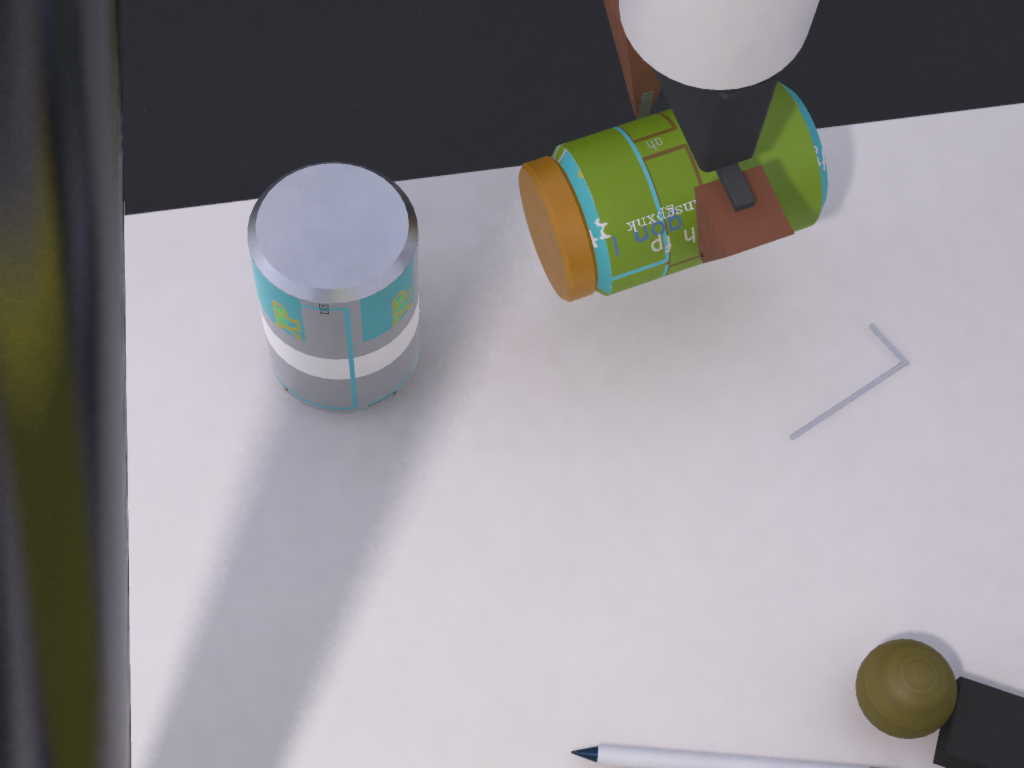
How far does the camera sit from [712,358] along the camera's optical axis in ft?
2.443

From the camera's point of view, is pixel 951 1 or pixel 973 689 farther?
pixel 951 1

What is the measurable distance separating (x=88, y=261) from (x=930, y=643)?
1.763 ft

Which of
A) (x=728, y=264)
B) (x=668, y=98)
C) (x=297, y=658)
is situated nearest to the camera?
(x=668, y=98)

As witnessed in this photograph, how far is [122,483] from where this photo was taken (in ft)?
0.918

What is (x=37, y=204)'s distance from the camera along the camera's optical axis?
210 millimetres

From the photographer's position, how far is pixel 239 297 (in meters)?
0.748

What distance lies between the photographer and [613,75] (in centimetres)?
163.3

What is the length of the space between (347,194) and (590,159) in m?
0.111

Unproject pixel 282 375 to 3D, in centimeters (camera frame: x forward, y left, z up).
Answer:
(70.6, 11.0, 0.4)

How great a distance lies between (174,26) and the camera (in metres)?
1.635

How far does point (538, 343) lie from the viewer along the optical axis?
0.744 m

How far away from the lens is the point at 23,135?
0.654 ft

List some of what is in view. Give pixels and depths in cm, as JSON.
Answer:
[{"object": "jar", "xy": [644, 197], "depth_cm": 66.3}, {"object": "can", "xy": [337, 284], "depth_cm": 62.5}]

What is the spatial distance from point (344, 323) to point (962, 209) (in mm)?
358

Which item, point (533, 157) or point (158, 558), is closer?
point (158, 558)

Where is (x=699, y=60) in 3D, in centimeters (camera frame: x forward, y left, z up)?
(53.2, -6.7, 11.6)

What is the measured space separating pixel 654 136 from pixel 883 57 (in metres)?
1.083
